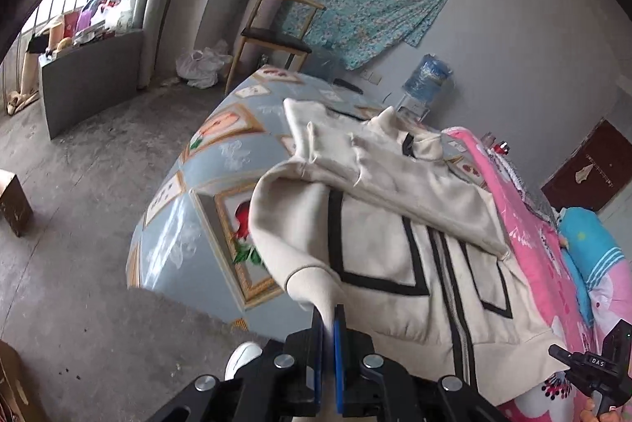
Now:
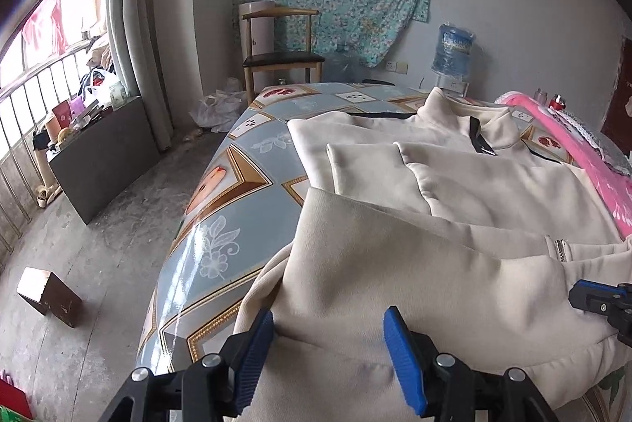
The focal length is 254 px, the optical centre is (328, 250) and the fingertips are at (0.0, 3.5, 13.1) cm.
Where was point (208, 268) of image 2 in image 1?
[230, 164]
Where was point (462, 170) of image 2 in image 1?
[387, 161]
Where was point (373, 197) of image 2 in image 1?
[330, 156]
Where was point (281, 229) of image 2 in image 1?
[275, 158]
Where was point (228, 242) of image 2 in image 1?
[243, 155]
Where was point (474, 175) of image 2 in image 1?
[394, 165]
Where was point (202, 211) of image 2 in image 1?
[221, 136]
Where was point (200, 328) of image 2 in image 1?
[223, 191]
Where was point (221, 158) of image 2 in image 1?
[232, 108]
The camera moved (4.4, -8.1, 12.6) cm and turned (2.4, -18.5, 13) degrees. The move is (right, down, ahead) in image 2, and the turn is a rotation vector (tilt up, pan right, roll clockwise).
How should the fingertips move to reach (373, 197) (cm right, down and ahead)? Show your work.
Same point in image 1: (330, 156)
Lens distortion: too large to triangulate
Depth by eye ≈ 18.7 cm
Right of the camera = (x − centre x) × depth / focal length = (373 − 328) × 18.7 / 254 = 3.3 cm
Down from the camera = (y − centre y) × depth / focal length = (197 − 250) × 18.7 / 254 = -3.9 cm
From the fingertips = (right, down, depth) − fingertips = (3.3, -3.9, 18.7) − (0.0, 3.5, 13.1) = (3.3, -7.4, 5.6) cm
Is that point where the fingertips would close? no
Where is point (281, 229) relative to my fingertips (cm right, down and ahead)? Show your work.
Same point in image 1: (275, 158)
Lens distortion: too large to triangulate
Depth by eye ≈ 18.8 cm
Right of the camera = (x − centre x) × depth / focal length = (281 − 328) × 18.8 / 254 = -3.5 cm
Down from the camera = (y − centre y) × depth / focal length = (229 − 250) × 18.8 / 254 = -1.6 cm
From the fingertips = (right, down, depth) − fingertips = (-3.5, -1.6, 18.8) − (0.0, 3.5, 13.1) = (-3.5, -5.1, 5.7) cm
Is that point where the fingertips would close? no
